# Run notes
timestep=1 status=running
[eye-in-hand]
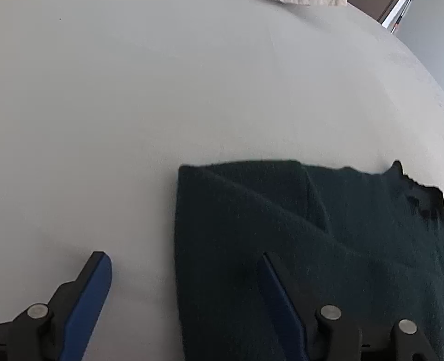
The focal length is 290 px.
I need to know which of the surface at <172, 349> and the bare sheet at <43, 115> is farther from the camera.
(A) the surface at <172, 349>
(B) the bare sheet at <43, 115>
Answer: B
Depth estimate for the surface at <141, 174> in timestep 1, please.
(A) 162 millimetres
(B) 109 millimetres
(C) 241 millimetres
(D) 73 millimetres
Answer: A
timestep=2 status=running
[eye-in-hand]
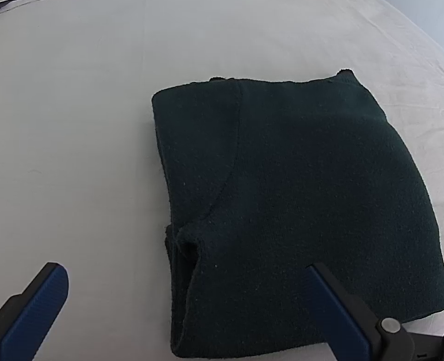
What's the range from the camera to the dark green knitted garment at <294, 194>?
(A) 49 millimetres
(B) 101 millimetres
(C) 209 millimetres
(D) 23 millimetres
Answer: C
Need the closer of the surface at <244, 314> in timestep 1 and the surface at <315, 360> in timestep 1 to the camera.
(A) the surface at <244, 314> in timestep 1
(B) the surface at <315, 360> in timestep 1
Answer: B
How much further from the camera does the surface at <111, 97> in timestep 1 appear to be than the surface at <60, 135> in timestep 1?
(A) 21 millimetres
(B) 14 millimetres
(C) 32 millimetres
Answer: C
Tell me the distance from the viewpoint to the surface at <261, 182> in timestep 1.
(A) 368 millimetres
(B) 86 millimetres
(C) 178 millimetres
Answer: C
